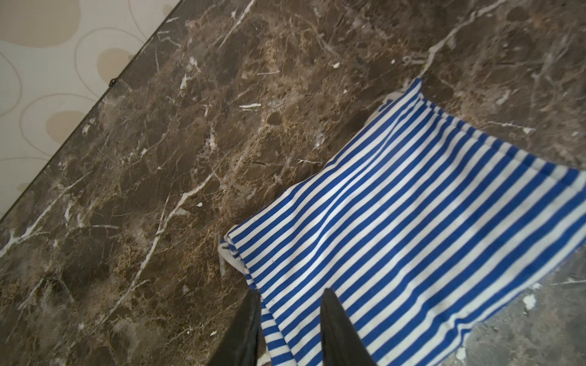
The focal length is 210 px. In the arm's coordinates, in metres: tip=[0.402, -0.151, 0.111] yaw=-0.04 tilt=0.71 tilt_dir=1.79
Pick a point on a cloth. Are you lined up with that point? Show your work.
Cloth: at (434, 219)
Where the gripper would land if it went straight down: (311, 267)
Gap right in the image ≈ 0.095 m
Gap up in the image ≈ 0.036 m
Image right, in the arm's axes = (cos(yaw), sin(yaw)) = (cos(-0.04), sin(-0.04)) = (0.999, -0.040)
Image up, in the arm's axes = (-sin(yaw), cos(yaw)) = (0.040, 0.999)
Move = gap right × image right + gap up × image up = 0.095 × (0.999, -0.040) + 0.036 × (0.040, 0.999) = (0.096, 0.032) m
Goal = tip + move = (0.402, -0.151) + (0.096, 0.032) = (0.498, -0.119) m
Distance to move = √(0.096² + 0.032²) = 0.101 m
Lined up (within 0.02 m)? 0.101 ≥ 0.02, so no
